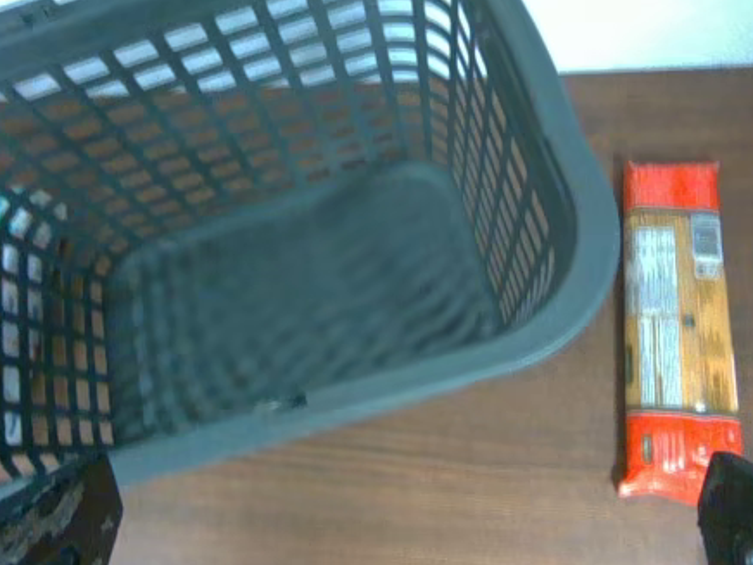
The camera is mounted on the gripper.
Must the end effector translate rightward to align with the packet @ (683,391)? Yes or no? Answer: Yes.
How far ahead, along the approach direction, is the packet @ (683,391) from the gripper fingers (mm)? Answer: About 306 mm.
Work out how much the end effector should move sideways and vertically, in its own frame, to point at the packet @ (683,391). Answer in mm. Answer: Right by 217 mm, then down by 203 mm.
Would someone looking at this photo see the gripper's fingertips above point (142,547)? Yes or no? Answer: Yes.
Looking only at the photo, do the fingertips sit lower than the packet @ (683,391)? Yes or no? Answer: Yes.
